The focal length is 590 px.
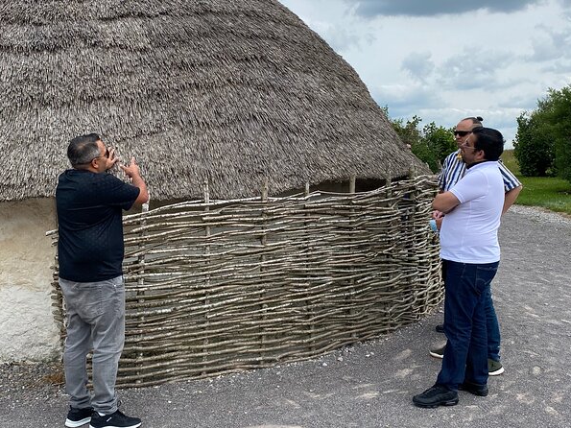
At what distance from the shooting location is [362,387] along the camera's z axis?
15.6 ft

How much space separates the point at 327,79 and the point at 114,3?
2.36m

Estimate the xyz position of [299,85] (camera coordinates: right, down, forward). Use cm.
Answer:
(15, -131, 608)

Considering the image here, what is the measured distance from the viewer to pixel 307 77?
6300 millimetres

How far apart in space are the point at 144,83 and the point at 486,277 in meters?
3.34

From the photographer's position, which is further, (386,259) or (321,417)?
(386,259)

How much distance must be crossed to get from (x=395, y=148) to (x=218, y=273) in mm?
2639

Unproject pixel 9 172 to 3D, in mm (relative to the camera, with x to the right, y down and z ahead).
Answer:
(-2202, -333, 4690)

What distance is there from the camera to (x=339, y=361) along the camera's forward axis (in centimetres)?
531

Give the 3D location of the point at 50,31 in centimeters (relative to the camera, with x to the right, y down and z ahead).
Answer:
(-221, -172, 555)

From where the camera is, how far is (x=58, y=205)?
148 inches

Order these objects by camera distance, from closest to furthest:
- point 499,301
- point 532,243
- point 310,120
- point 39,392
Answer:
1. point 39,392
2. point 310,120
3. point 499,301
4. point 532,243

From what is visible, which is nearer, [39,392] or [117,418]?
[117,418]

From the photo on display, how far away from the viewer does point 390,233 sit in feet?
19.1

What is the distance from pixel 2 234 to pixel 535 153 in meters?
30.4

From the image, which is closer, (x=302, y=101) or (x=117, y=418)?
(x=117, y=418)

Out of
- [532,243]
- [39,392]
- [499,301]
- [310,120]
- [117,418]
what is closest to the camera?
[117,418]

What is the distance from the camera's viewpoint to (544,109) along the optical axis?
27.0 meters

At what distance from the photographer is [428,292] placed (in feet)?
21.4

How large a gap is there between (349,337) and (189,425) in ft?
6.66

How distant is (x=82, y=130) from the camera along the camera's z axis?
4.96 meters

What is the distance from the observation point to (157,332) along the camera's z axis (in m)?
4.74

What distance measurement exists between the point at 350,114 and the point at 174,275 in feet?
8.93
